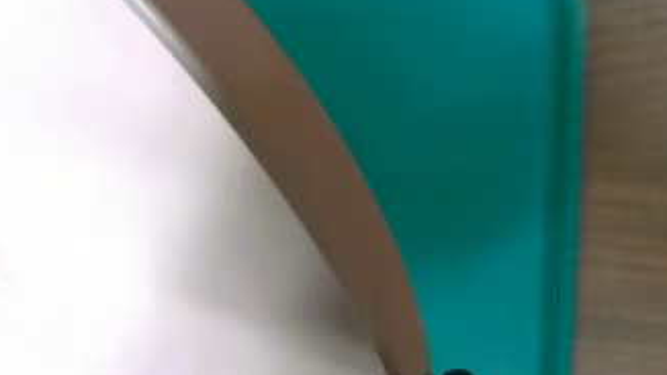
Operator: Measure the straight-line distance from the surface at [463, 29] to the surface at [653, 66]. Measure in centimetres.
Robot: 9.2 cm
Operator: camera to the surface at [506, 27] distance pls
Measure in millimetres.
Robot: 312 mm
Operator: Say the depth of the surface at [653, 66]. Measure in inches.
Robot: 11.5 in
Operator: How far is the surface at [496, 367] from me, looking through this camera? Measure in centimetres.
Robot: 34.7 cm
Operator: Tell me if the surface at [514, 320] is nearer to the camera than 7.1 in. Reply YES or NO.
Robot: NO
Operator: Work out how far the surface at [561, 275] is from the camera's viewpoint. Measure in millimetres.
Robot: 322 mm
